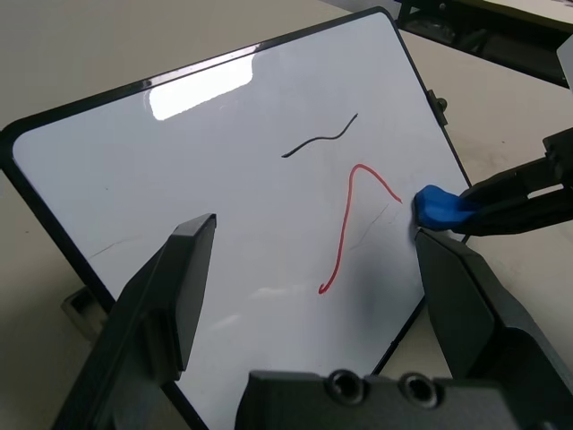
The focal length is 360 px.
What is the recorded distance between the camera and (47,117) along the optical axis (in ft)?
0.403

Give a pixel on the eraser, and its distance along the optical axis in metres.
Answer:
(439,208), 0.253 metres

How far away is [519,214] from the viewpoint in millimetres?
231

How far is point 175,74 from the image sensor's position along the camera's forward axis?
0.492 ft

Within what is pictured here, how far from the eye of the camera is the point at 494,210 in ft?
0.790

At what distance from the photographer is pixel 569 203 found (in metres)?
0.215

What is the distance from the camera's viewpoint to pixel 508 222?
236mm

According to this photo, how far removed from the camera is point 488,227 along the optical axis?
0.244 m
